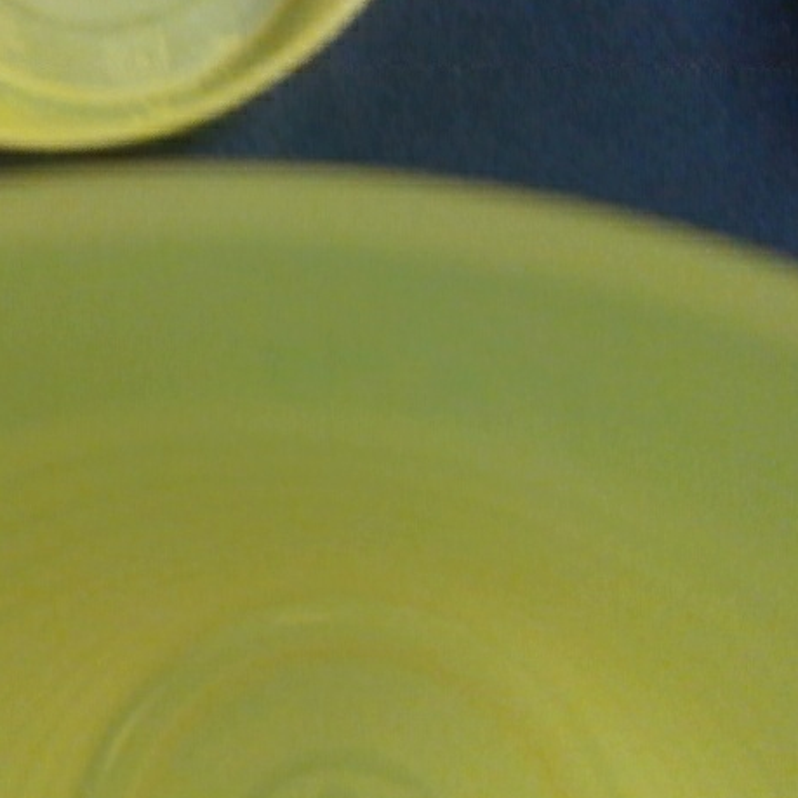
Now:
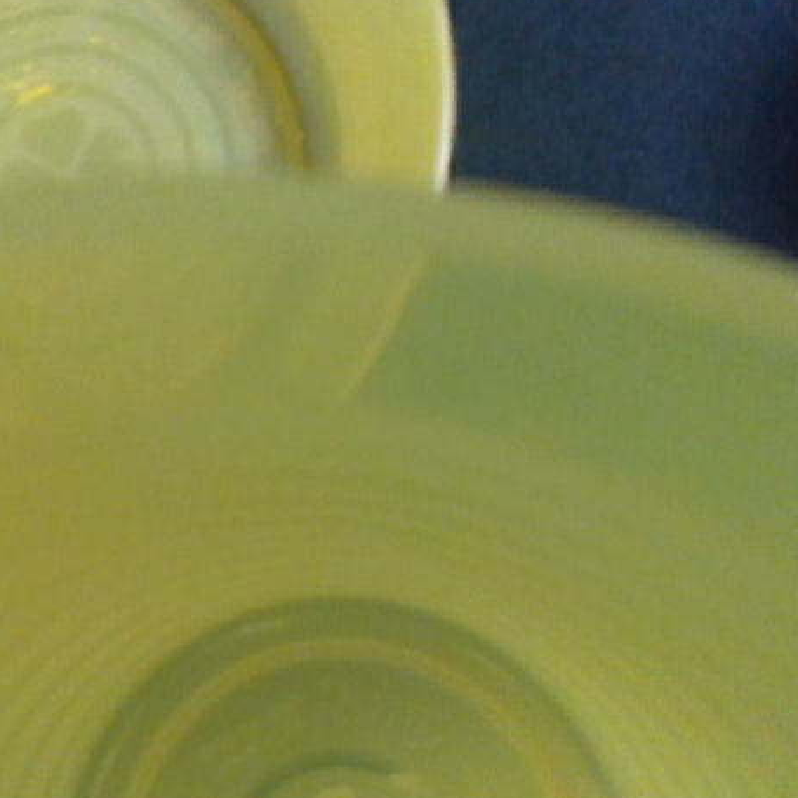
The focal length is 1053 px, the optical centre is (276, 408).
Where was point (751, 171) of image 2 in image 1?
out of view
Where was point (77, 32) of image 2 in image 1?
out of view
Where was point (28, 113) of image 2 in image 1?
out of view
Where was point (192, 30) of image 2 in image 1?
out of view
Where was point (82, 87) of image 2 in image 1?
out of view
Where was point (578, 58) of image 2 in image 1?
out of view
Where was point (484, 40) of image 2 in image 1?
out of view
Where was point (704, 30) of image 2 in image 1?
out of view
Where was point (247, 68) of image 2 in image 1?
out of view
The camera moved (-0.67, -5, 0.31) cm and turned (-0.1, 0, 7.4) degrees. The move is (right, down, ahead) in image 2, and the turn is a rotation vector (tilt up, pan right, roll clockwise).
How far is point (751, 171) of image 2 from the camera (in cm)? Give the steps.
Match in image 1: out of view, so can't triangulate
Depth by eye ≈ 19.0 cm
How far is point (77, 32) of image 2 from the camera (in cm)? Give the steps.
Match in image 1: out of view, so can't triangulate
Depth by eye ≈ 18.7 cm
